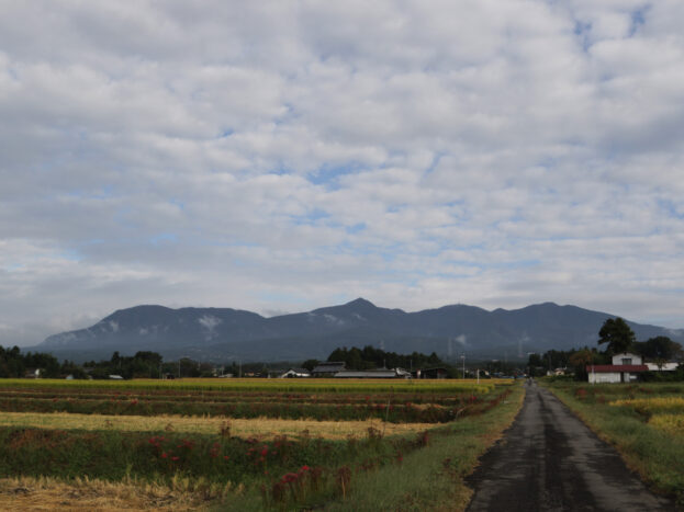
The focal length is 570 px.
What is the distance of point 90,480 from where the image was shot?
20605mm

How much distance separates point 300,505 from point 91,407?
4281 centimetres

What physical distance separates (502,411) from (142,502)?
3342 cm

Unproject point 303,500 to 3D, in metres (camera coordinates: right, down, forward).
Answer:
(-0.96, 6.12, 14.17)

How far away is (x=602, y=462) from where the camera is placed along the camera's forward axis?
20.6 meters

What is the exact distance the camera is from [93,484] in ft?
64.0

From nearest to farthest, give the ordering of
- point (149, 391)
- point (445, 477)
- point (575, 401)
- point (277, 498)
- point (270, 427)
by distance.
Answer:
point (277, 498) → point (445, 477) → point (270, 427) → point (575, 401) → point (149, 391)

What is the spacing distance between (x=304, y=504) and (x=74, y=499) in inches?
326

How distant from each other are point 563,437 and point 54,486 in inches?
888

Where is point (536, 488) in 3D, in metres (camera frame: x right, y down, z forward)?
(5.39, 6.47, 15.90)

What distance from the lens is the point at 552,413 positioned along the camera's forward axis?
44.7 metres

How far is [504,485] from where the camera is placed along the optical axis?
54.0 ft

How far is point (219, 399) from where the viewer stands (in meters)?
57.7

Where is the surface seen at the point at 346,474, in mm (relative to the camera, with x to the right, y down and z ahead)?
(107, 5560, 14446)

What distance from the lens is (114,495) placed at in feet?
59.3

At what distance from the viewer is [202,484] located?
19399 millimetres

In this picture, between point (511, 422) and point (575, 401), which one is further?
point (575, 401)

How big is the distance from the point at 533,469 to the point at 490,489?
12.4 ft

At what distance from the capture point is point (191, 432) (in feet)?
86.6

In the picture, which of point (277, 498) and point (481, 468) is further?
point (481, 468)

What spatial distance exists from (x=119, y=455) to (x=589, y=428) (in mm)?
25522

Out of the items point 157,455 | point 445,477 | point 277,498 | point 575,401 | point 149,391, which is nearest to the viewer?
point 277,498

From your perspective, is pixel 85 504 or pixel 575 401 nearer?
pixel 85 504
